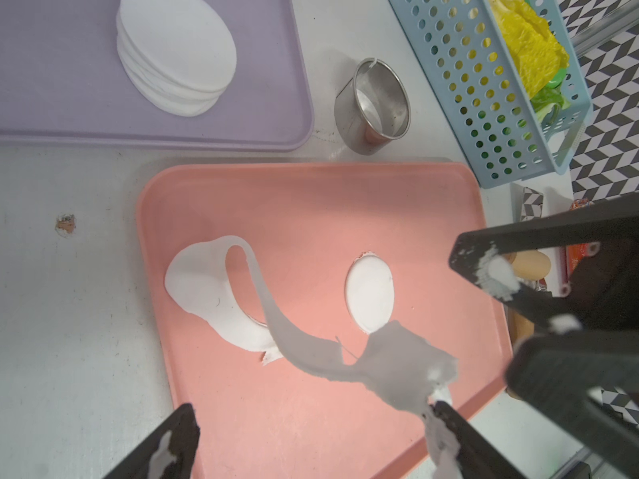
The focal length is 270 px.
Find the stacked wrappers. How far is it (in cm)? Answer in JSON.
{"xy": [176, 54], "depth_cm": 17.2}
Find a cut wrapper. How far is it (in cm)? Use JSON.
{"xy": [369, 293], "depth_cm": 26.5}
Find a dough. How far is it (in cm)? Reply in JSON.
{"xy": [201, 286], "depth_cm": 19.4}
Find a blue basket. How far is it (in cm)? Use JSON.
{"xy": [493, 123], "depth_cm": 33.0}
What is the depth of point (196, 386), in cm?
18.5
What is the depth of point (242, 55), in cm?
23.4
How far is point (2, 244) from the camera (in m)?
0.150
